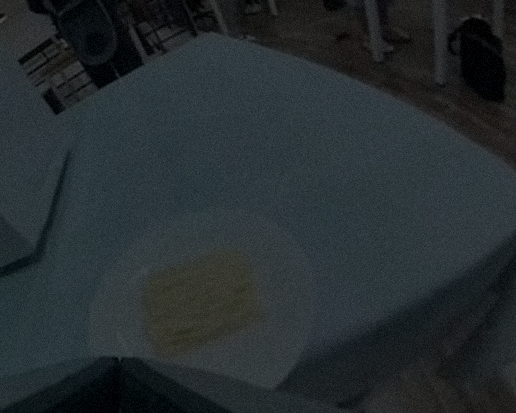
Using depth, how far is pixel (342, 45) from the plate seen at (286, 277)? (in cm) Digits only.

248.4

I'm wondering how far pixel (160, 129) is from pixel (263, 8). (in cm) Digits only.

408.7

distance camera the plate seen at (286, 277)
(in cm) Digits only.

18.0

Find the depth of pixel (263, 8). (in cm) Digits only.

361.7

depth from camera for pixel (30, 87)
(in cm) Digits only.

32.8

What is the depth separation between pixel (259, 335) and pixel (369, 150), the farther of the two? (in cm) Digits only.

10.2

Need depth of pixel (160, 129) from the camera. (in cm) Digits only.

38.3

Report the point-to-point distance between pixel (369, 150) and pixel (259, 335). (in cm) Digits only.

17.8

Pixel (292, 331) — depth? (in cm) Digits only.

15.7

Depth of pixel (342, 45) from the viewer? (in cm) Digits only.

221.9

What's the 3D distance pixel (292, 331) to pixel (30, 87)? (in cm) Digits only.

47.0

